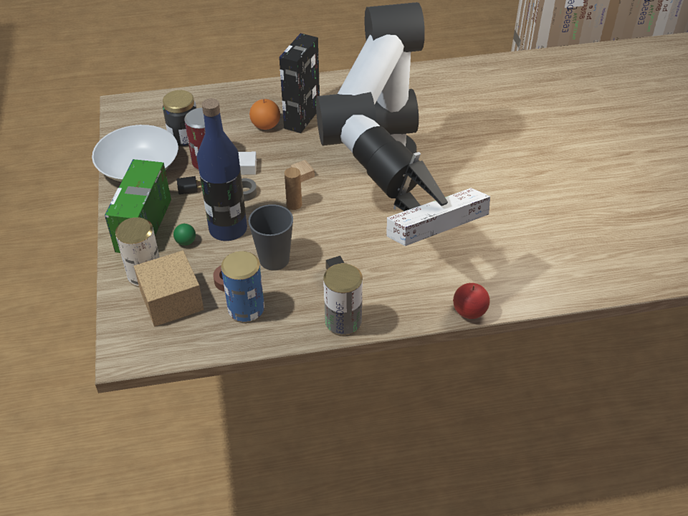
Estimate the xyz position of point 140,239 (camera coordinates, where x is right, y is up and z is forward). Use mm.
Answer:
(-357, 33, 1528)

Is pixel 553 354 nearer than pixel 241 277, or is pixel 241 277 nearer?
pixel 241 277

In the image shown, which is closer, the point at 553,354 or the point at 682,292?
the point at 682,292

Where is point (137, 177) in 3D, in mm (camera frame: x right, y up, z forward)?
(-398, 155, 1670)

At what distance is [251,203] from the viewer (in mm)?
1766

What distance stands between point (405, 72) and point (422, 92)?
0.36m

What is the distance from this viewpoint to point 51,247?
8.601 ft

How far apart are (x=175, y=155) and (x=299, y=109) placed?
0.935ft

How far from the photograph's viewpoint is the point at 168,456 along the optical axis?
2.13 m

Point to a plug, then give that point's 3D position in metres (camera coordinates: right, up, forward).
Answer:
(188, 185), at (-0.318, 0.148, 1.772)

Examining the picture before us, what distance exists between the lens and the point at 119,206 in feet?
5.30

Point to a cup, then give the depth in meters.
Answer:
(271,245), 1.577 meters

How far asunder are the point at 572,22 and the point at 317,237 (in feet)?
3.67

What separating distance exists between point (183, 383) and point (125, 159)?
687 mm

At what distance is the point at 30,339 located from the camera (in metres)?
2.38

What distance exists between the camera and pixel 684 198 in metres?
1.77

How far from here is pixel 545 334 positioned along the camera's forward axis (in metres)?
2.39

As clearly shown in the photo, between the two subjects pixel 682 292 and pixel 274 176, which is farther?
pixel 274 176

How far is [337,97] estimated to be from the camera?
155.3cm
